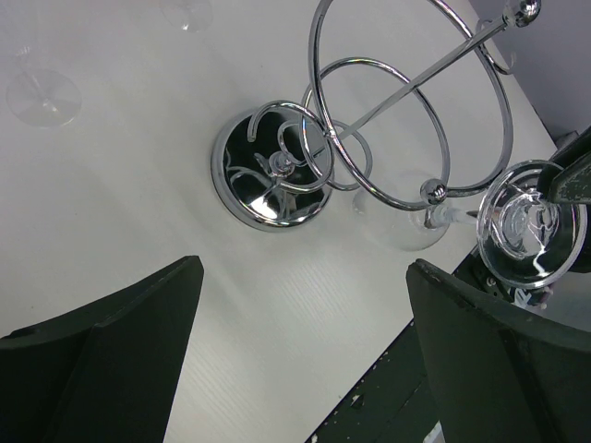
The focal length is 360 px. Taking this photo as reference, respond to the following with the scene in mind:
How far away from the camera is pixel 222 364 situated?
37.1 centimetres

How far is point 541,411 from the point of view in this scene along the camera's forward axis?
6.5 cm

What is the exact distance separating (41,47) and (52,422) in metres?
0.409

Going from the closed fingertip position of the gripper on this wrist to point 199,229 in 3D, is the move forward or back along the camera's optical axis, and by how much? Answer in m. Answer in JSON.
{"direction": "forward", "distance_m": 0.234}

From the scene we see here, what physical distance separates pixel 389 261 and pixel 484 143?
0.925ft

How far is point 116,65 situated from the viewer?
37.6 centimetres

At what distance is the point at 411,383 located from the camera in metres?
0.452

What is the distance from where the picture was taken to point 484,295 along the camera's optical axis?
102 millimetres

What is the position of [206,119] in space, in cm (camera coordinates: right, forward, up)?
(-10.6, 40.6, 11.6)

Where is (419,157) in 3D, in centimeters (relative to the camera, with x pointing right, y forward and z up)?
(17.4, 52.4, 9.4)

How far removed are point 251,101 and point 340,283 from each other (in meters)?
0.245

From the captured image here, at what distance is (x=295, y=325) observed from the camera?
40.9 centimetres

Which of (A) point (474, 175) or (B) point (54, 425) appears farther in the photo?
(A) point (474, 175)

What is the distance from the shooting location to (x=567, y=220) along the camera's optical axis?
0.660ft

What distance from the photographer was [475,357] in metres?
0.090

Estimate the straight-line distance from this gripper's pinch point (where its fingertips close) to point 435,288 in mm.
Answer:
54

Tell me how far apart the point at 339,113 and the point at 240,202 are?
0.634 feet

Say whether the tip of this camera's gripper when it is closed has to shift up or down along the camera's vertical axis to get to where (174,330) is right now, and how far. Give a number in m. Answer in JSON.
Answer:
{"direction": "down", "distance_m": 0.017}

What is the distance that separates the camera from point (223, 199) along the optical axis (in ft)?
1.294

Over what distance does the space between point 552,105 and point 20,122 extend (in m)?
0.837

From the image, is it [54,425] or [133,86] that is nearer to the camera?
[54,425]

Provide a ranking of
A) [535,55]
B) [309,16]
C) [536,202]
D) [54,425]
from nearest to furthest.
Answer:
1. [54,425]
2. [536,202]
3. [309,16]
4. [535,55]

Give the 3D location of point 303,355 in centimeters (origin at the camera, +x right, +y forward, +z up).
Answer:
(0.3, 40.7, -15.1)

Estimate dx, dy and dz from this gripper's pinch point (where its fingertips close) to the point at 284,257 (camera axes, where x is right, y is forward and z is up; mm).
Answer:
(-19, 268, -21)

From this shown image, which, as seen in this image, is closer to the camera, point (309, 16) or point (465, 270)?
point (309, 16)

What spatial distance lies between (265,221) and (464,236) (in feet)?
1.027

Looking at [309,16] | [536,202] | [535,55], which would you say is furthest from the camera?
[535,55]
